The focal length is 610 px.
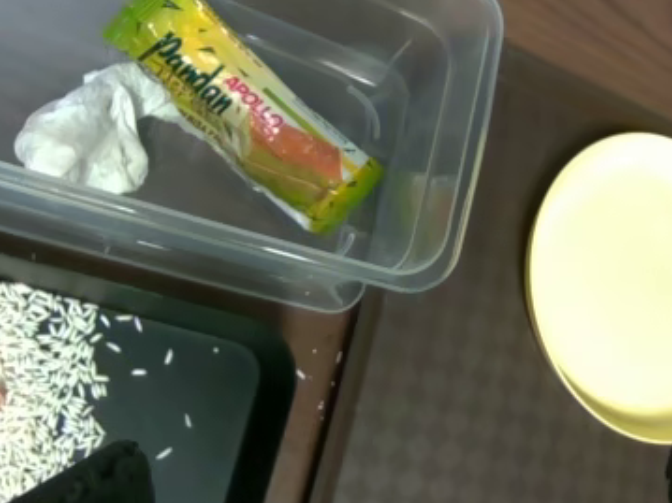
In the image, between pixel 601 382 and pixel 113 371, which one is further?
pixel 601 382

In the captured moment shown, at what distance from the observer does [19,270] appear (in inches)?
11.02

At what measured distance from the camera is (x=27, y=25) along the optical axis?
11.83 inches

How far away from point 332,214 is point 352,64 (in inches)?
3.39

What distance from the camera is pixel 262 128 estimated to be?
0.299 m

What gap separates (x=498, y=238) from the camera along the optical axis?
34.3 centimetres

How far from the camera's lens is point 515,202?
35.0 cm

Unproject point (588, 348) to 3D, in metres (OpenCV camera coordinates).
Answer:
(0.149, 0.058, 0.344)

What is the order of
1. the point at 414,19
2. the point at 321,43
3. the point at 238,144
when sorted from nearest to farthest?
the point at 414,19
the point at 238,144
the point at 321,43

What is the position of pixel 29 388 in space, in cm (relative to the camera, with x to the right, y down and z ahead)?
(-13.0, 5.8, 27.4)

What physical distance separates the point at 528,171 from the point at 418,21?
0.128 meters

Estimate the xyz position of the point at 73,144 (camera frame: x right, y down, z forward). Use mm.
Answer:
(-105, -43, 259)

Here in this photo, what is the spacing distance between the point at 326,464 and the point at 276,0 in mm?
227

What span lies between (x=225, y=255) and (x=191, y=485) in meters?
0.113

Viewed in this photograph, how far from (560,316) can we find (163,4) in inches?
10.26

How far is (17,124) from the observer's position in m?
0.293

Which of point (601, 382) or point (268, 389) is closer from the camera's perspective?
point (268, 389)

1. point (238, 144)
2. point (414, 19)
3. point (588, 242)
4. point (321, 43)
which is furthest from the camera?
point (588, 242)

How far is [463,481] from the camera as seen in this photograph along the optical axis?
0.315 m

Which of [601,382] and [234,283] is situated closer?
[234,283]

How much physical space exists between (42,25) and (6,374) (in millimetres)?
161

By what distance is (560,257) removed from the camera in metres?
0.350

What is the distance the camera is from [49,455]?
10.71 inches
